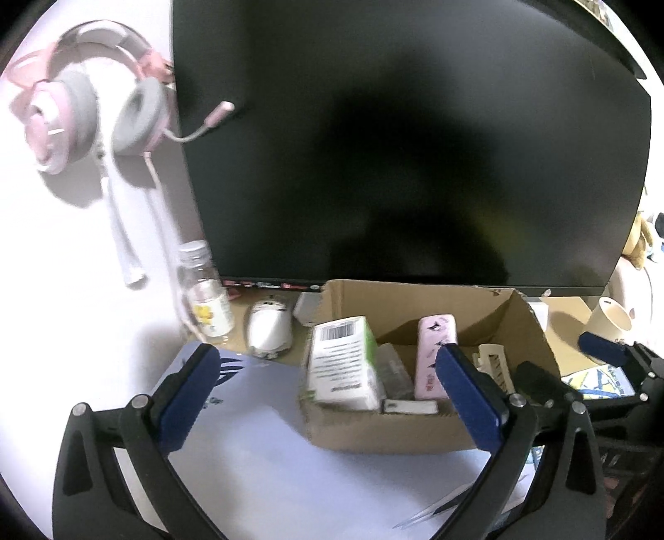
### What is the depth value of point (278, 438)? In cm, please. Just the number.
22.1

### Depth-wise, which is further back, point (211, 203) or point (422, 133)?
point (211, 203)

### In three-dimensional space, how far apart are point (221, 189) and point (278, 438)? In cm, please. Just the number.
26.1

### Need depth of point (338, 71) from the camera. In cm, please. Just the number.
15.7

